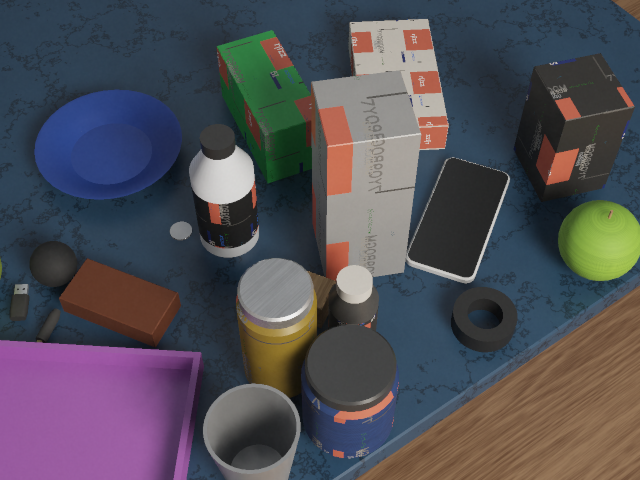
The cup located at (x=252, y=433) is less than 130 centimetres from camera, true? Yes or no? Yes.
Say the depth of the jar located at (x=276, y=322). 72.4 centimetres.
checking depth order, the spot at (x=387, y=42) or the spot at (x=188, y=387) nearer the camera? The spot at (x=188, y=387).
